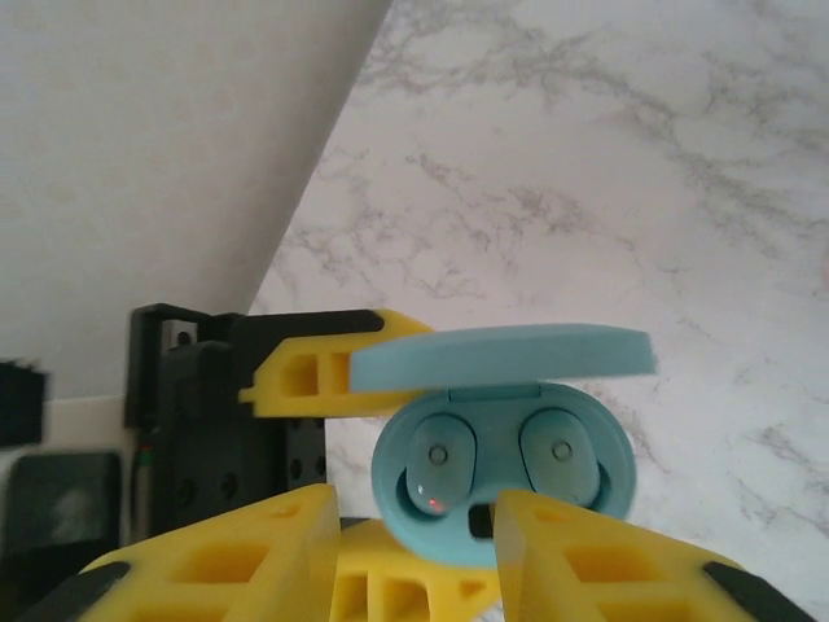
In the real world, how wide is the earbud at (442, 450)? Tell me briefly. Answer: The earbud at (442, 450): about 14 millimeters.
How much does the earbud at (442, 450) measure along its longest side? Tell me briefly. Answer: Estimated 21 millimeters.
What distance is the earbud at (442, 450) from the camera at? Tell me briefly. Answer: 112 millimeters, roughly.
